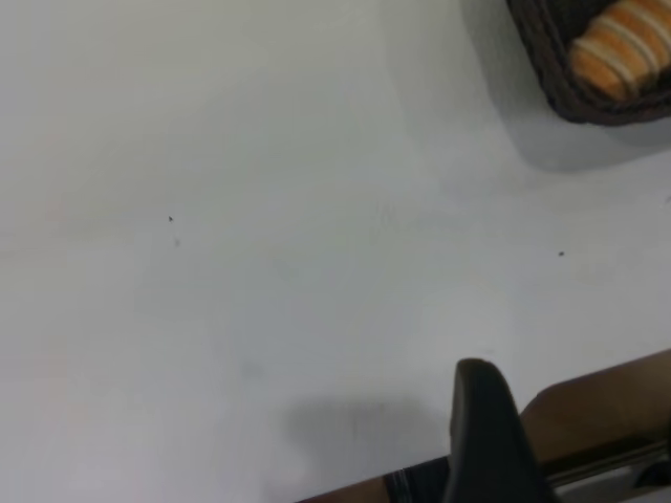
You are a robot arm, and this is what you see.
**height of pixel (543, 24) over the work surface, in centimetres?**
9.2 cm.

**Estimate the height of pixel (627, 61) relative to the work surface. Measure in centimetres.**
5.6 cm.

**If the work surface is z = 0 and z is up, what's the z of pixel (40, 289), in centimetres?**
0.0 cm.

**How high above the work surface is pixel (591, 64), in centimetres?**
5.3 cm.

